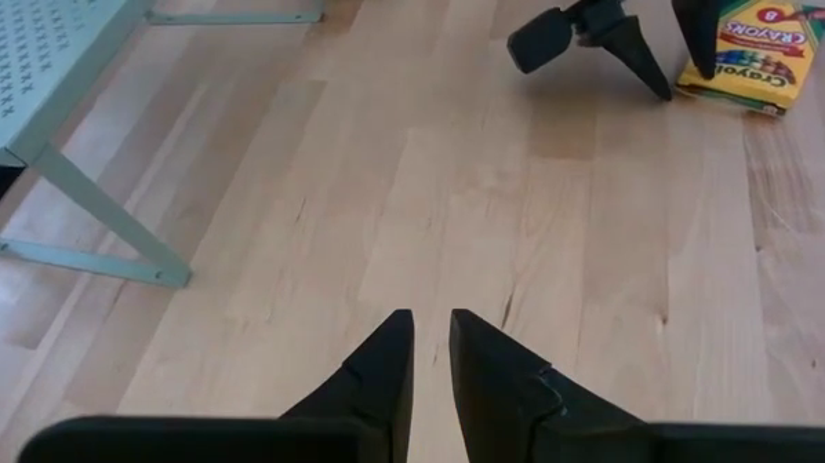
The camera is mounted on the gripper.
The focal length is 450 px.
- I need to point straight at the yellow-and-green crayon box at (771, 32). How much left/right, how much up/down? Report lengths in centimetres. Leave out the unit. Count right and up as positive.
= 27.4, 9.7
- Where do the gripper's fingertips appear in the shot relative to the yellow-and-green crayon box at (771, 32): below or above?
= below
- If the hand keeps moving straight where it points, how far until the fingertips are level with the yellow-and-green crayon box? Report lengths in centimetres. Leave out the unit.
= 26.9
